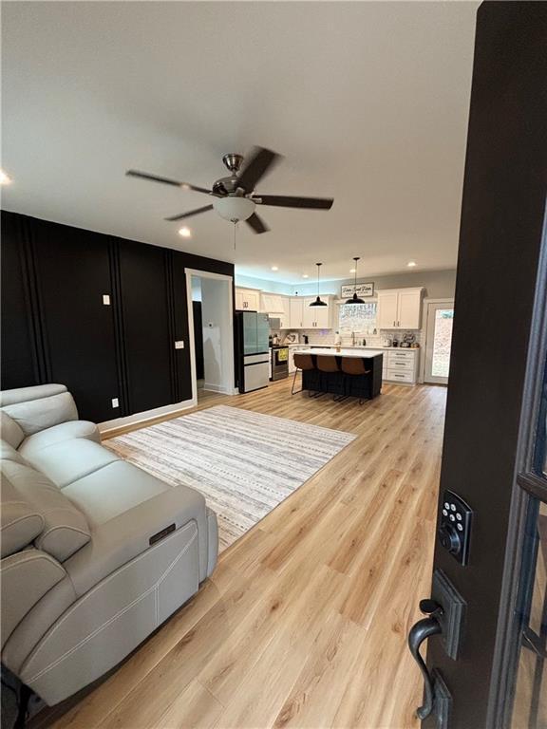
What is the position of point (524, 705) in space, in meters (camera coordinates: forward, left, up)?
(0.49, -0.43, -0.58)

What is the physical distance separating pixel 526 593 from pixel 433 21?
1864 millimetres

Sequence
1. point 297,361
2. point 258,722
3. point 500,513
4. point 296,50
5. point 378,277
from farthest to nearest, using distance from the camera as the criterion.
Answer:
point 378,277 → point 297,361 → point 296,50 → point 258,722 → point 500,513

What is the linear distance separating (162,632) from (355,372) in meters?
4.09

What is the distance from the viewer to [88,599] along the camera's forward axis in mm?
1039

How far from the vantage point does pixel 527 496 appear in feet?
1.44

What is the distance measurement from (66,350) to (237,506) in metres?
2.91

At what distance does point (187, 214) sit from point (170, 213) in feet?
2.95

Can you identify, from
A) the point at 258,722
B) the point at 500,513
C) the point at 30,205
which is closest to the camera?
the point at 500,513

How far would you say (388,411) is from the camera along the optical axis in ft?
15.5

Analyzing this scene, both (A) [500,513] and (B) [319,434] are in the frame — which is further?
(B) [319,434]

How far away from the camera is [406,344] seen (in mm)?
6840

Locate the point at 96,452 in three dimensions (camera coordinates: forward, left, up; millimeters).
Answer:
(2287, 1399, -694)

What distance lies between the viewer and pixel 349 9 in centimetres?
110

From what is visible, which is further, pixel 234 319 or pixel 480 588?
pixel 234 319

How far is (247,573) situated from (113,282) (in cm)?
384

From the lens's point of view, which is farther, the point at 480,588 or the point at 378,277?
the point at 378,277

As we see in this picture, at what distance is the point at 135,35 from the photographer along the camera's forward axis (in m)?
1.19

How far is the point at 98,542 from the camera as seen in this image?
3.77ft

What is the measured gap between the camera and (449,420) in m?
0.68

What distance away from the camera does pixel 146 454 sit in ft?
10.6

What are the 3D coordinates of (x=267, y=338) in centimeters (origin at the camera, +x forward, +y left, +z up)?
(649, 14, 59)

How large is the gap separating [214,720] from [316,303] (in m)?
6.26
